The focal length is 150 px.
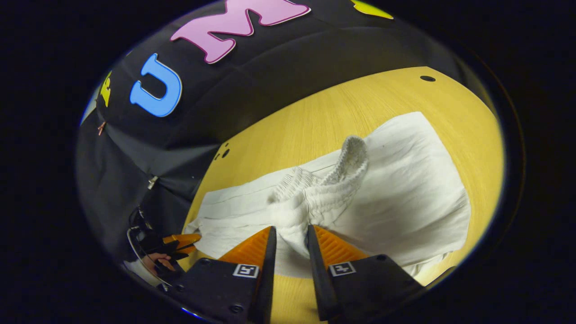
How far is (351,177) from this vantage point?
15.7 cm

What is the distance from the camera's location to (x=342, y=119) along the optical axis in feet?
0.928

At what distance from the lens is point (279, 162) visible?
315 mm

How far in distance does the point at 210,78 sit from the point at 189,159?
0.525m

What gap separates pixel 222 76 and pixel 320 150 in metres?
0.408

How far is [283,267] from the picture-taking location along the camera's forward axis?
0.465 feet

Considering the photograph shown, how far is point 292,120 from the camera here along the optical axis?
402 millimetres

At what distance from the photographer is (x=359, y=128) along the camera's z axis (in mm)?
237

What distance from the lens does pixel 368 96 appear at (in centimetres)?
27.9

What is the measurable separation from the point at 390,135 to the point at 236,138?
0.590 metres

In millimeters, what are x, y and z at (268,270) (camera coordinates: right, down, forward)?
(-12, 73, 67)

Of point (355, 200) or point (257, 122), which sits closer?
point (355, 200)

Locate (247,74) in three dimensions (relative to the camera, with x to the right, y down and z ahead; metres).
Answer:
(-0.129, -0.321, 0.354)

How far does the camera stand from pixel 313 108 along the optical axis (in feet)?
1.255

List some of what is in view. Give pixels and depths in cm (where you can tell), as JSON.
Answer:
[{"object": "gathered elastic waist", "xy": [315, 193], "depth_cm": 15.3}, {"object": "broad seat panel", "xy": [414, 180]}]

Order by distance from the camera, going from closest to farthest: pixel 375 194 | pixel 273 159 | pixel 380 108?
pixel 375 194
pixel 380 108
pixel 273 159

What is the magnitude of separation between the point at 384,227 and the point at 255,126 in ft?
1.844

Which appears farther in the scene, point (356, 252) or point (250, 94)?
point (250, 94)
